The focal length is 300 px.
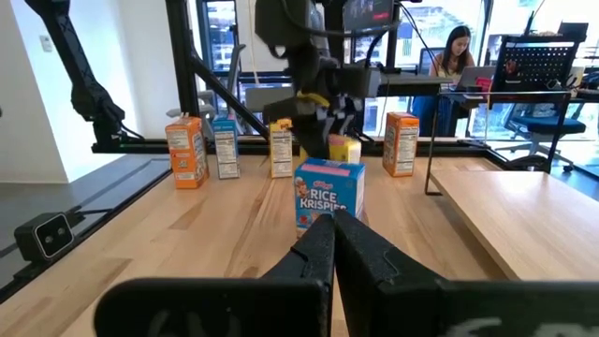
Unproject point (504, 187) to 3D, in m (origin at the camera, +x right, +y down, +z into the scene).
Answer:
(0.309, 0.029, 0.467)

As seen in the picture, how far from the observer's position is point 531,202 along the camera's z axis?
42.1cm

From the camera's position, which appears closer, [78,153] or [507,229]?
[507,229]

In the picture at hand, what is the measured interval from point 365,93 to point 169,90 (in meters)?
3.746

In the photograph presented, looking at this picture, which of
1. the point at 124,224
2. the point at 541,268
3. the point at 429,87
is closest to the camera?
the point at 541,268

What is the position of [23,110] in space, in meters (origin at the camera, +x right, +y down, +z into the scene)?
(-2.482, -0.508, 2.643)

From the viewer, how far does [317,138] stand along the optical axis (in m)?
0.389

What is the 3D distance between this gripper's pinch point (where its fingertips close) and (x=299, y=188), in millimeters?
245

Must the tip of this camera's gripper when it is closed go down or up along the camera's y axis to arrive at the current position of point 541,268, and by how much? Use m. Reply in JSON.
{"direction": "down", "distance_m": 0.079}

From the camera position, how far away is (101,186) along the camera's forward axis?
2.842 m

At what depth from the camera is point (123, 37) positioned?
3.449 m

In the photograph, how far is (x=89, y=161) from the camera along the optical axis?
122.86 inches

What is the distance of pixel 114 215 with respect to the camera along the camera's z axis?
19.55 inches

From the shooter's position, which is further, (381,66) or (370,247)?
(381,66)

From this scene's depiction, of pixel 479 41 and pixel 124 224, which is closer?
pixel 124 224

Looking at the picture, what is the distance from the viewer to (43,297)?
32.9 centimetres

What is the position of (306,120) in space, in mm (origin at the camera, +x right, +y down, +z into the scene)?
(1, -60, 376)

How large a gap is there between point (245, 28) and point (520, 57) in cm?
256.0

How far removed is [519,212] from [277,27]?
1.250 feet

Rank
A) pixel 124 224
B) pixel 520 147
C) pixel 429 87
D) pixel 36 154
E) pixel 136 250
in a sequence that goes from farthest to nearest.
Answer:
1. pixel 520 147
2. pixel 36 154
3. pixel 429 87
4. pixel 124 224
5. pixel 136 250

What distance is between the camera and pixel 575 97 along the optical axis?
220.9cm

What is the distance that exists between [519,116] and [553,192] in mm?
3193

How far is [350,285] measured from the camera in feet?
0.263

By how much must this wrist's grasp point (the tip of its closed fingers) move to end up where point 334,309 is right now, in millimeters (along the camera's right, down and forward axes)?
(19, 125, 200)

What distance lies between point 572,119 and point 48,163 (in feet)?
16.782

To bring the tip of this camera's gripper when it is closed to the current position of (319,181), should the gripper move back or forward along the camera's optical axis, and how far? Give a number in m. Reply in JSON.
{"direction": "forward", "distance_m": 0.232}

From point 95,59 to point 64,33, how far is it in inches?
120.29
